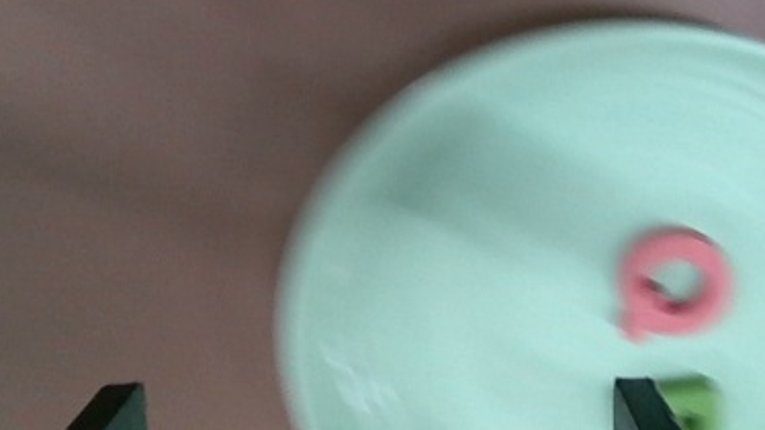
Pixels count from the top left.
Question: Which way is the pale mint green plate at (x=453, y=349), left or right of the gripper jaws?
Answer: Right

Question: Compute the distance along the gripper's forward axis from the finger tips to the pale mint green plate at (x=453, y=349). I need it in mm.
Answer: 83 mm

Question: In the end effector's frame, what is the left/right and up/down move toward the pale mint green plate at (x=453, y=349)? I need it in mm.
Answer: 18 mm right, 27 mm down

